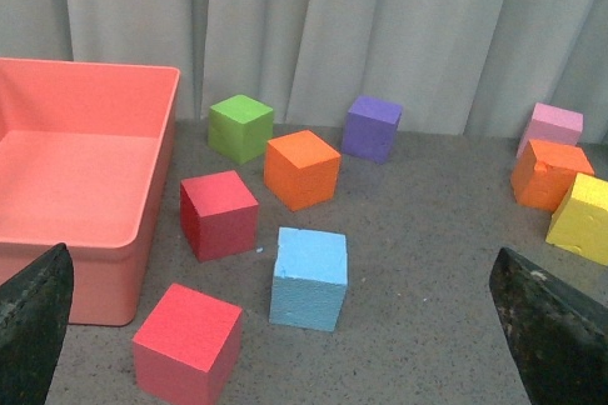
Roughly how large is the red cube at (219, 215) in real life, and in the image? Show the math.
True size ≈ 8.2 cm
Endpoints: (211, 174), (227, 253)
Size in the image = √((227 − 211)² + (253 − 174)²) = 81 px
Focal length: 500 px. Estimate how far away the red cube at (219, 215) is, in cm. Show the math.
Distance = focal length × true size ÷ size in the image = 500 × 8.2 ÷ 81 = 50.6 cm
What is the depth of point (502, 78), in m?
0.71
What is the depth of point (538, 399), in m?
0.09
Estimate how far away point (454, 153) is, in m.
0.71
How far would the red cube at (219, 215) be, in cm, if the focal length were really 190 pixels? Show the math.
Distance = focal length × true size ÷ size in the image = 190 × 8.2 ÷ 81 = 19.2 cm
